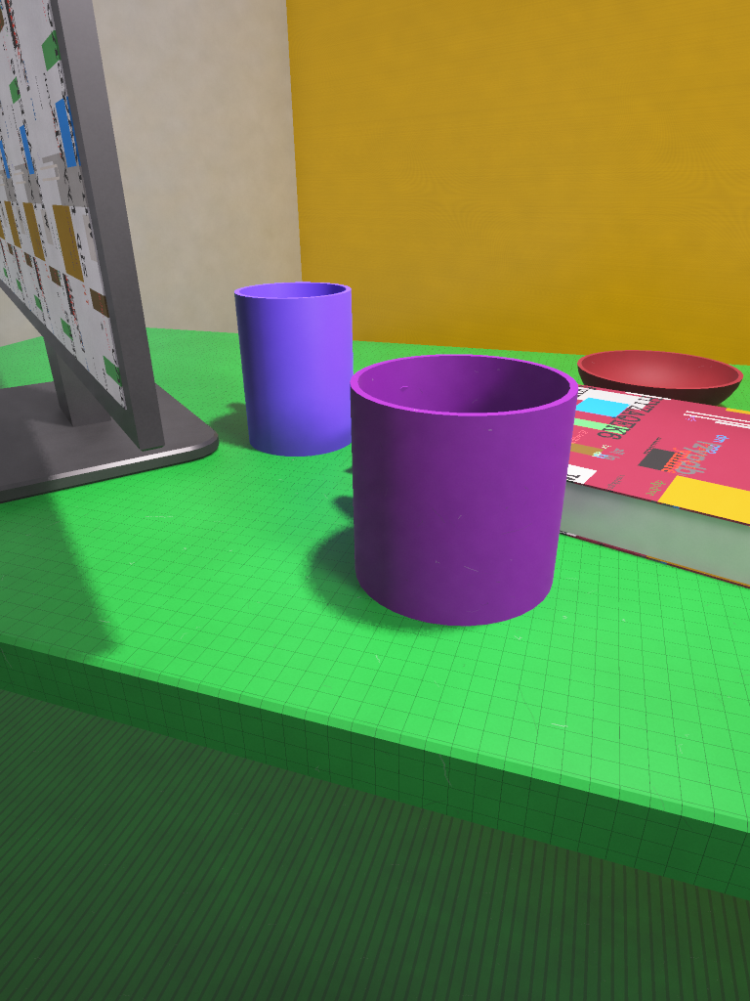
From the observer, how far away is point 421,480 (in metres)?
0.225

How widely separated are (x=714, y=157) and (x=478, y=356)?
10.009 feet

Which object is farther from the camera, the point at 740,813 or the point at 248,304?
the point at 248,304

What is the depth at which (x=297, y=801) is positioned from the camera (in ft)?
4.175

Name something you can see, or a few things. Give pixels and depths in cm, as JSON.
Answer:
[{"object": "bowl", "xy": [661, 374], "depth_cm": 51.6}]

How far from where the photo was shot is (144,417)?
0.655 feet

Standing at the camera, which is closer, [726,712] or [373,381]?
[726,712]

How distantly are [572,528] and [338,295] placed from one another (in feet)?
0.629

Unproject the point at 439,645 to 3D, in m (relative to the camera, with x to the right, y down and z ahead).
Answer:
(0.024, 0.054, 0.237)

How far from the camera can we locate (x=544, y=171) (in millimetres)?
3138

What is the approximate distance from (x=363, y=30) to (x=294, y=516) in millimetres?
4154

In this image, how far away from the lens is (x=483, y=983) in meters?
0.977

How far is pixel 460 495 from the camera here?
8.78 inches

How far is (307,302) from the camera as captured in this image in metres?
0.367

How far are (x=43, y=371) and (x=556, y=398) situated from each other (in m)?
0.526

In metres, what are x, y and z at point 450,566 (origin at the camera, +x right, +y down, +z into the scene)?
(0.028, 0.024, 0.236)

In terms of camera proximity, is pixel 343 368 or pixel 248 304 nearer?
pixel 248 304

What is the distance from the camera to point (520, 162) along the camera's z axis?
320.2cm
